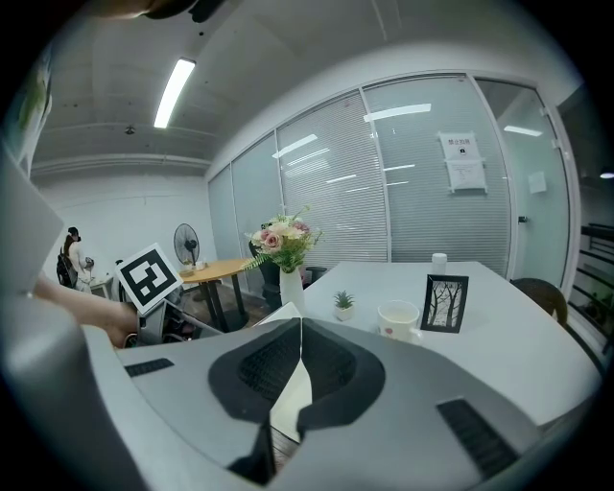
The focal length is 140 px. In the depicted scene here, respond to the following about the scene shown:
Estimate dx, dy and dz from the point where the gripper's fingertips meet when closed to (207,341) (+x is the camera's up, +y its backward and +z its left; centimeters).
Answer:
(0.1, 4.5, 4.6)

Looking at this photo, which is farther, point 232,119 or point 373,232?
point 232,119

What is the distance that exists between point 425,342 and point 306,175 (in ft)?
5.11

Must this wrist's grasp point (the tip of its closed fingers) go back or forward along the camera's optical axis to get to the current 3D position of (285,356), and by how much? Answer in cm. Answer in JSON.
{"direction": "back", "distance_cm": 2.4}

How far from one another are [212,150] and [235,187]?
145.7 centimetres

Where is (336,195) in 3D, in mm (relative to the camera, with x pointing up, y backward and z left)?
(487, -1293, -294)

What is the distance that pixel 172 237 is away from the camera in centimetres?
230.0

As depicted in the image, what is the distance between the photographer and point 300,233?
0.33 metres

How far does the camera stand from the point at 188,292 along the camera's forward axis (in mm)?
2580

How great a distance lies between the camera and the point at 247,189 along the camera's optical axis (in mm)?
1992

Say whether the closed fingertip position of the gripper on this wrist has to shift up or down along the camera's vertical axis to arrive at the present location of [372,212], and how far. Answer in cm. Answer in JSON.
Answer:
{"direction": "up", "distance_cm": 34.8}

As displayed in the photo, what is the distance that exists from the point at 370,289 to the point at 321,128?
5.068 feet

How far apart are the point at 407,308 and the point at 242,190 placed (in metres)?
2.40

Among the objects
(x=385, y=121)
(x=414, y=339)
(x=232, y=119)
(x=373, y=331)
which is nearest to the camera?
(x=414, y=339)

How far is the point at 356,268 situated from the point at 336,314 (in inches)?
21.25

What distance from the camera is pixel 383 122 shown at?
0.93 m

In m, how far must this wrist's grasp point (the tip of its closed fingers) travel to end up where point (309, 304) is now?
0.49

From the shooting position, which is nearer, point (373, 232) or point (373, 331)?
point (373, 331)

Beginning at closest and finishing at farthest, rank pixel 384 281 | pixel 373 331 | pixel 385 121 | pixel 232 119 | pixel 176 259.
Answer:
pixel 373 331, pixel 384 281, pixel 385 121, pixel 232 119, pixel 176 259

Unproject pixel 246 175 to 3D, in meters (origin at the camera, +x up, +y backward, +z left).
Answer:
(1.078, -1.974, 0.886)

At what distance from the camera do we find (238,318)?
166.5 cm

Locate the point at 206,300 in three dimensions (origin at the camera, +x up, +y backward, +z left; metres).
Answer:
(-0.679, -1.575, 1.243)

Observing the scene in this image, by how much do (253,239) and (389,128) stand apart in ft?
4.64

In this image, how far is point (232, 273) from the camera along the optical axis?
4.063 feet

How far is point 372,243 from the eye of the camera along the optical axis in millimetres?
1184

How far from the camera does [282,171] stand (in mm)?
1586

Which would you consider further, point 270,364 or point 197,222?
point 197,222
